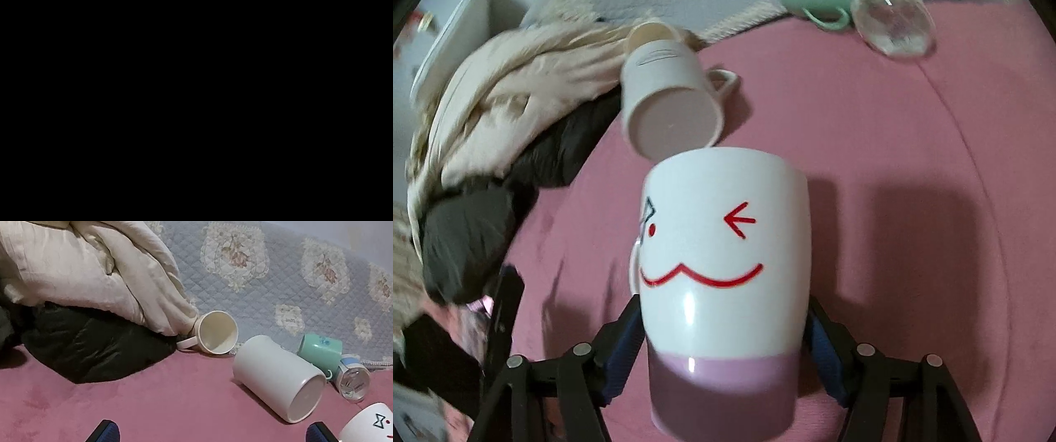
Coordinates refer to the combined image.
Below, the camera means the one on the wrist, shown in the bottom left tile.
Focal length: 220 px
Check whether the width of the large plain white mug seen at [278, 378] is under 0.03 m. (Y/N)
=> N
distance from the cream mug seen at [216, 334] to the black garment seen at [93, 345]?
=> 0.238 m
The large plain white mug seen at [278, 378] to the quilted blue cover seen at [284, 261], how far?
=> 0.455 m
